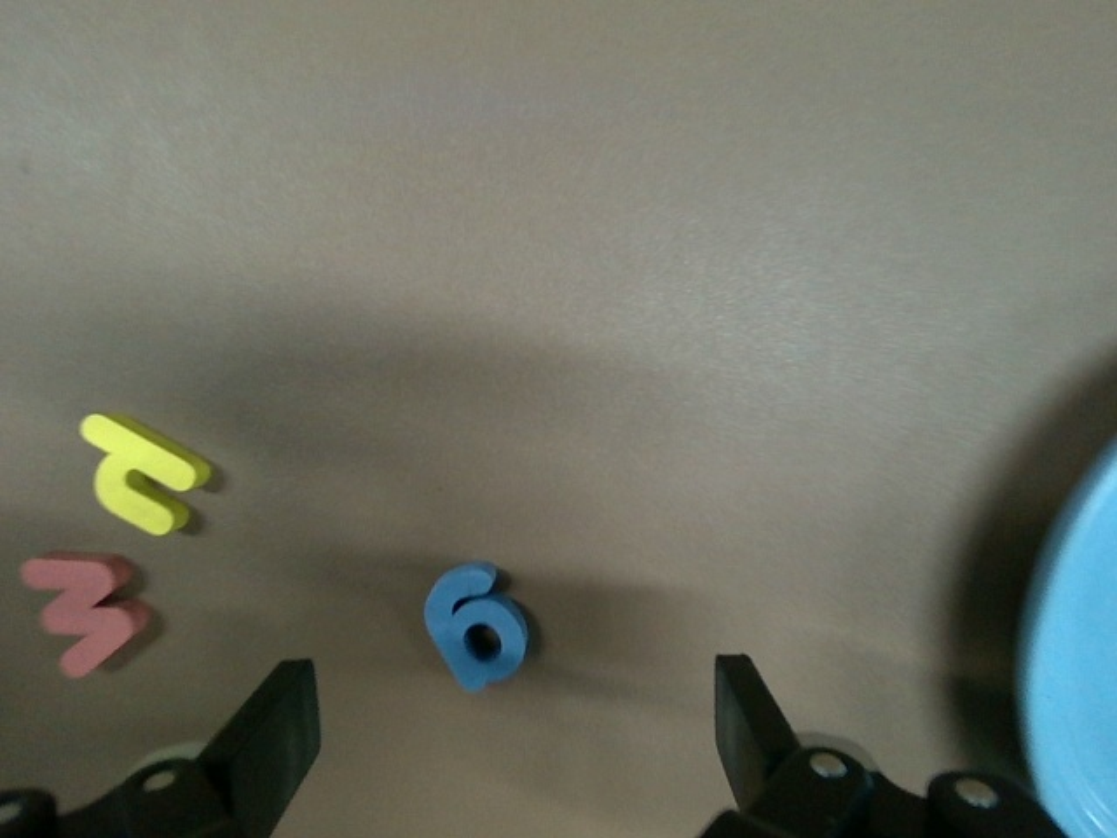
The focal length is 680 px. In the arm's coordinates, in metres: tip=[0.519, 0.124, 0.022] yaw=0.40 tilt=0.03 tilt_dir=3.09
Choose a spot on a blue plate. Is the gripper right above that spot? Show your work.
Blue plate: at (1069, 645)
Going straight down, the gripper lands at: (524, 629)
Error right in the image ≈ 0.148 m
Error up in the image ≈ -0.006 m
Image right, in the arm's axes = (cos(yaw), sin(yaw)) = (cos(0.40), sin(0.40)) = (0.921, 0.389)
Image up, in the arm's axes = (-sin(yaw), cos(yaw)) = (-0.389, 0.921)
Move = error right * image right + error up * image up = 0.148 * (0.921, 0.389) + (-0.006) * (-0.389, 0.921) = (0.139, 0.052) m
Target = tip + move = (0.519, 0.124) + (0.139, 0.052) = (0.658, 0.176) m
Length of the move = sqrt(0.139^2 + 0.052^2) = 0.148 m
Lined up (within 0.02 m)? 0.148 >= 0.02, so no
